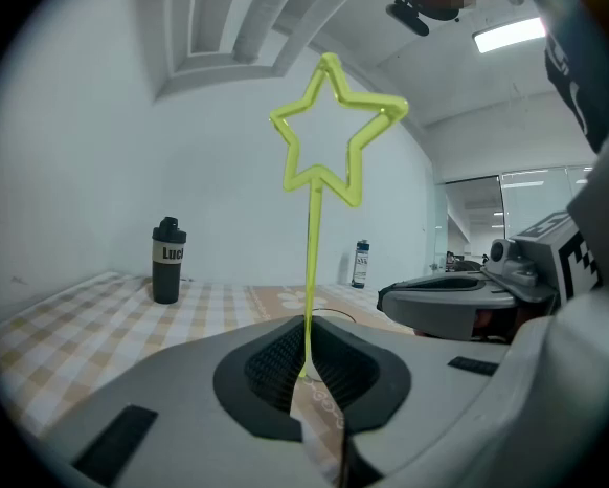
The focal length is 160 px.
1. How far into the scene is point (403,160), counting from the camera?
Around 1300 mm.
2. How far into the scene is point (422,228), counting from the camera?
Around 1563 mm.
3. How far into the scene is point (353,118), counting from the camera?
Around 894 mm.
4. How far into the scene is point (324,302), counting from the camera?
Around 559 mm.
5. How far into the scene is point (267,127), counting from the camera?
Around 622 mm.
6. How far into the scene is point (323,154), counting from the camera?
Around 773 mm.
